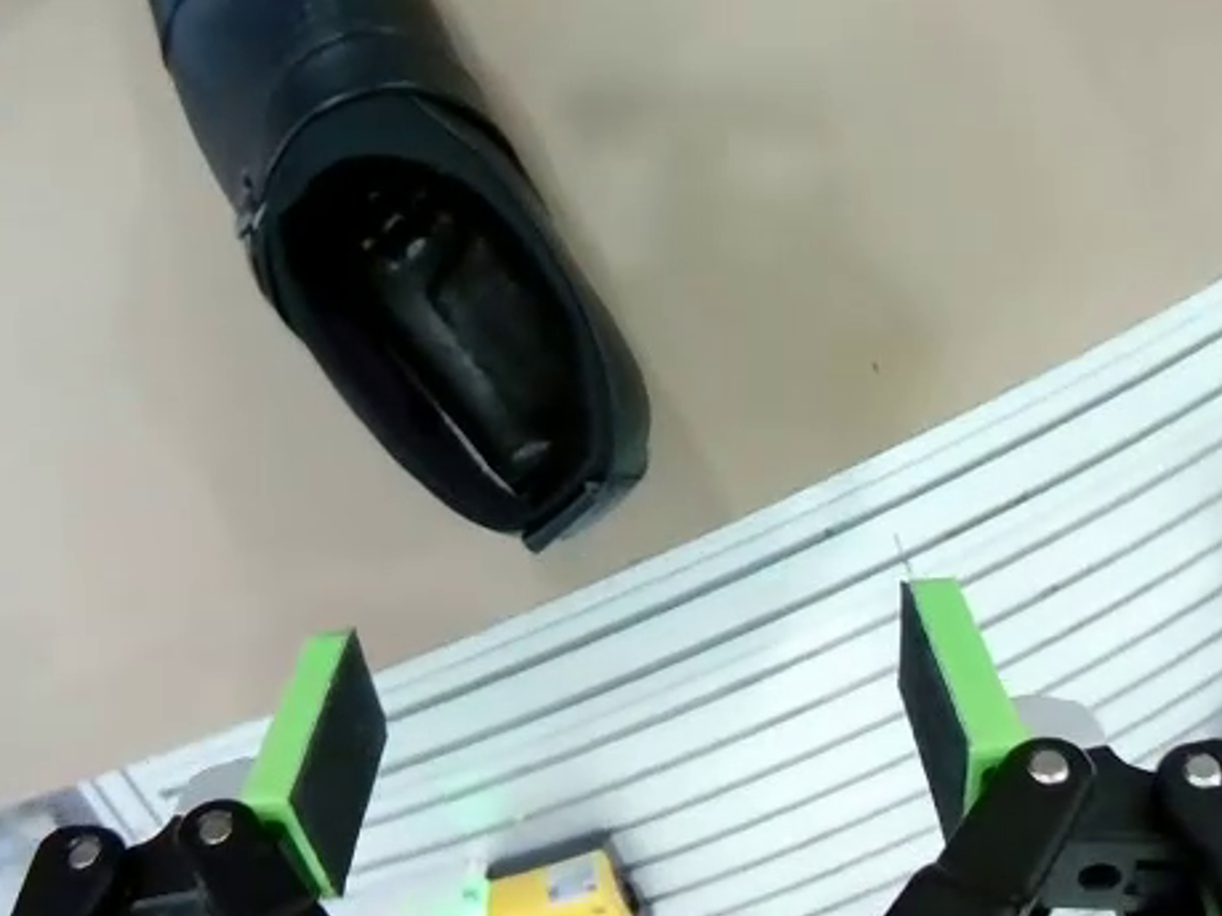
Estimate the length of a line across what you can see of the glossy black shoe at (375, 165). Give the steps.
Physical size ~ 6.9 cm
Edges: (246, 238), (485, 104)
Size in the image = sqrt((485 - 246)**2 + (238 - 104)**2) = 274 px
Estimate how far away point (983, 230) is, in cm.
32.0
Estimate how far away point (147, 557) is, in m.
0.340
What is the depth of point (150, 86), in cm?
31.0
